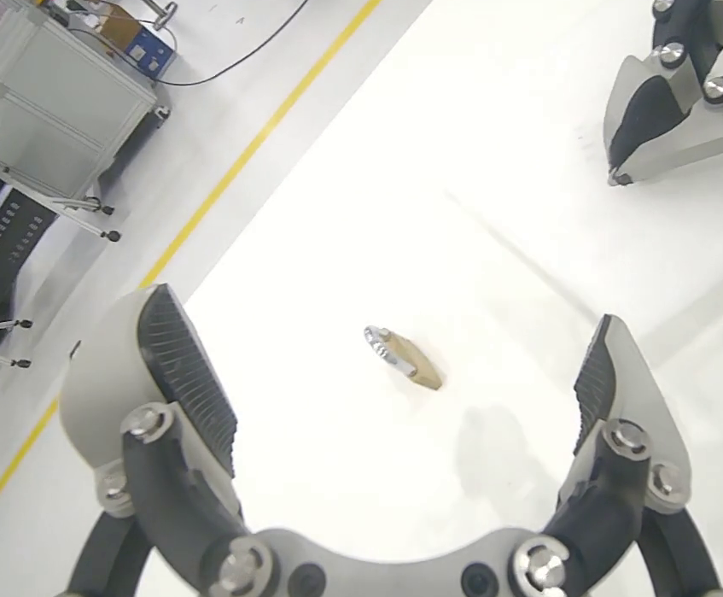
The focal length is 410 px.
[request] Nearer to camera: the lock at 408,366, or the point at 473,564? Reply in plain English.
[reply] Between the lock at 408,366 and the point at 473,564, the lens is nearest to the point at 473,564.
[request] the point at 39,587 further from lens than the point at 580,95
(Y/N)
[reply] Y
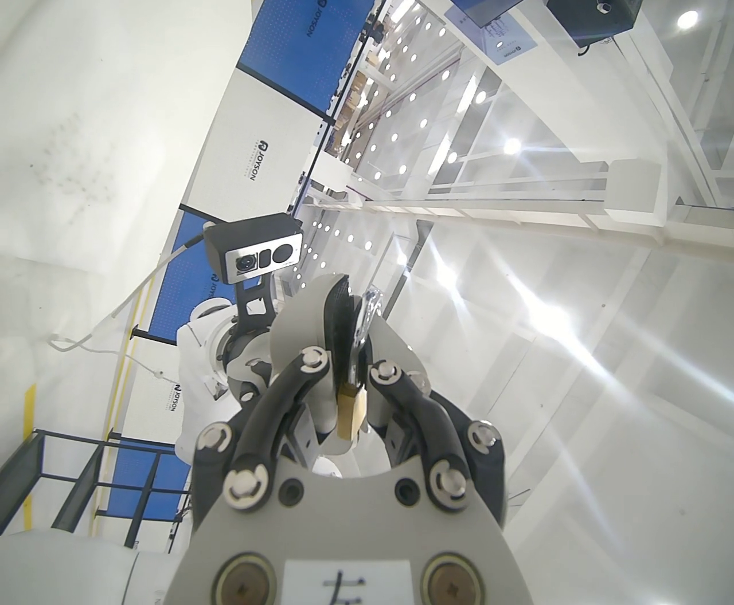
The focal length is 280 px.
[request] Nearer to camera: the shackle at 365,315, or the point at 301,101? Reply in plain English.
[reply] Between the shackle at 365,315 and the point at 301,101, the lens is nearest to the shackle at 365,315.
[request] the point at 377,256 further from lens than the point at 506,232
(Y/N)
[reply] Y
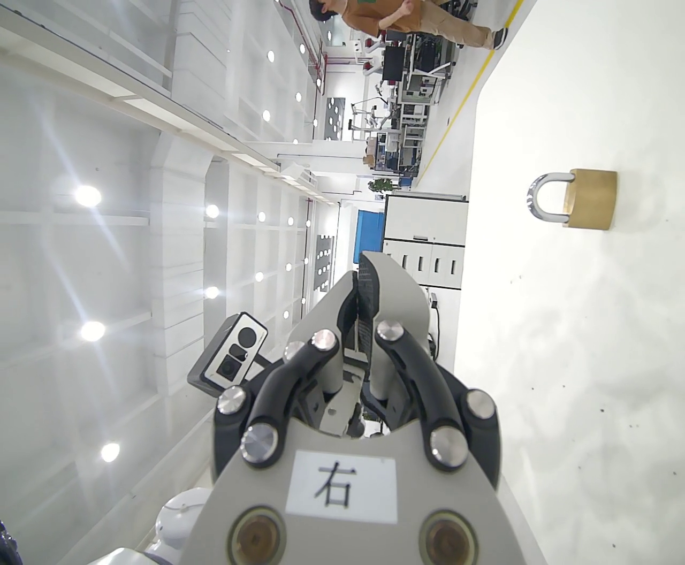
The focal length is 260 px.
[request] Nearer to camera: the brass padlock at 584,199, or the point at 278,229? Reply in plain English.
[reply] Between the brass padlock at 584,199 and the point at 278,229, the lens is nearest to the brass padlock at 584,199.
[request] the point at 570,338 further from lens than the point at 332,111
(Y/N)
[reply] N
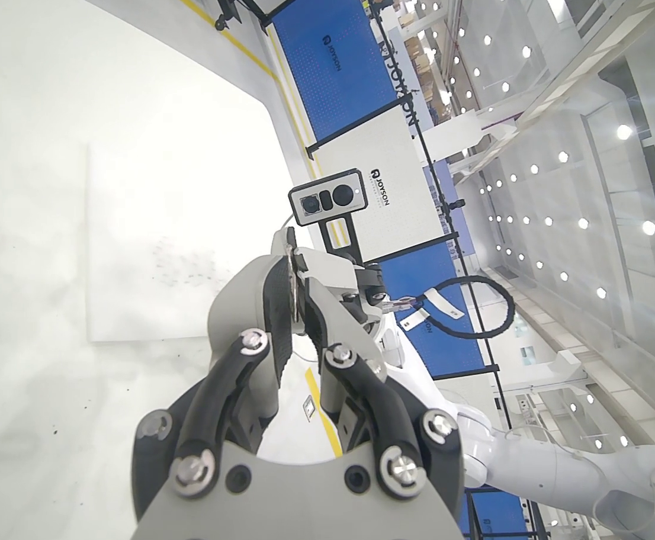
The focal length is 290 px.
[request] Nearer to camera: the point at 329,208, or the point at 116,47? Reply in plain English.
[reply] Between the point at 329,208 and the point at 116,47, the lens is nearest to the point at 329,208.
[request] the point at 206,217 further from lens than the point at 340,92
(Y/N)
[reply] N
